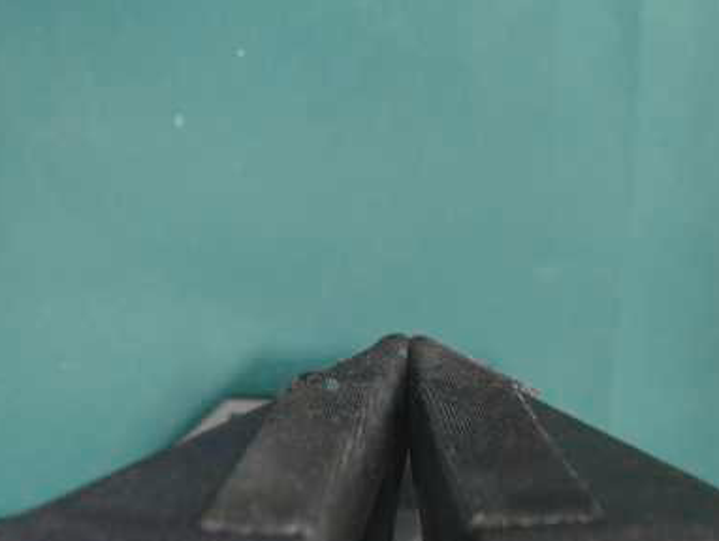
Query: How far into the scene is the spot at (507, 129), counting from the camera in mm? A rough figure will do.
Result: 387 millimetres
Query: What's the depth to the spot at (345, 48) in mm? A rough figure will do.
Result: 381 millimetres
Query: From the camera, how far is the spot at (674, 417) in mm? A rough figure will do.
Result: 409 millimetres
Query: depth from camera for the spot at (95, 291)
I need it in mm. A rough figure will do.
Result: 399 millimetres
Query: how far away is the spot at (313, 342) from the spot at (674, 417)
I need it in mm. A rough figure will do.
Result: 127 millimetres
